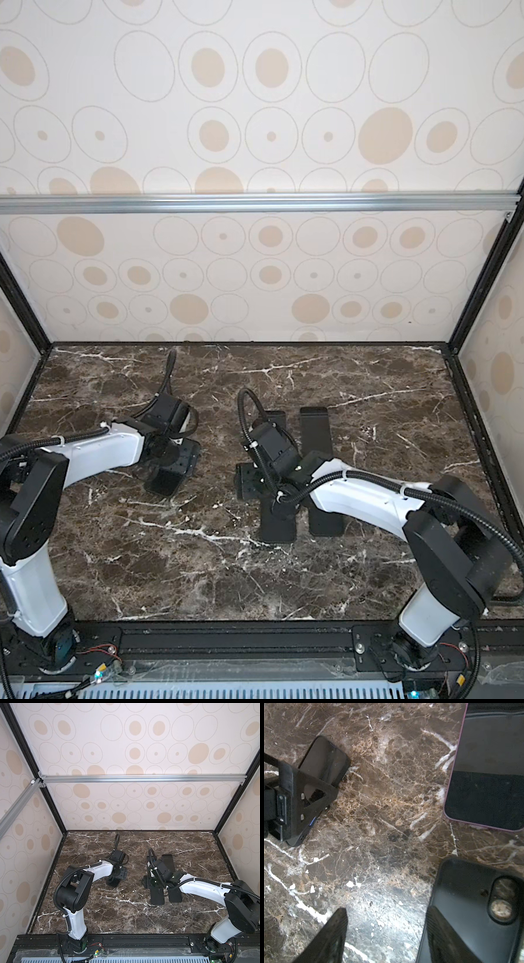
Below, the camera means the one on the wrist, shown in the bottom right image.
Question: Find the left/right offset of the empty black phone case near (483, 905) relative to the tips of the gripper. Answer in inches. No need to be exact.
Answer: right: 4

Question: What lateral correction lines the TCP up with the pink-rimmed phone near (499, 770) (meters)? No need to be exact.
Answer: right: 0.11

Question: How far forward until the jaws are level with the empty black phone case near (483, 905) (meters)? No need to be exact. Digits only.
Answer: 0.03

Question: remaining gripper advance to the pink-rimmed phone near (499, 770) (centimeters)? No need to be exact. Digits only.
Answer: 8

